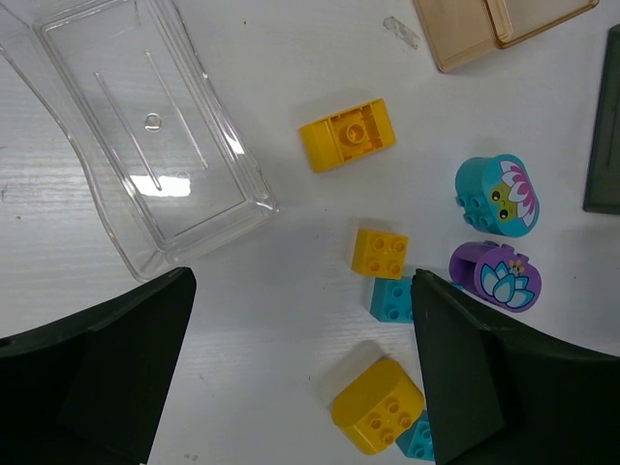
<question>To start with the rightmost of the two items in the image, which should the arm pick up, the purple lego at (496, 273) or the yellow brick at (380, 406)?</question>
<answer>the purple lego</answer>
<question>To find the purple lego at (496, 273) in a copy of this photo flipped top-to-bottom, should you look on the right or left?</question>
<answer>right</answer>
<question>If the camera pans right, will the teal oval lego at (496, 194) drift toward the middle of the frame?</question>
<answer>yes</answer>
<question>In a per-half count of items, which half's total, right or left, does the teal oval lego at (496, 194) add to?</question>
<answer>right</answer>
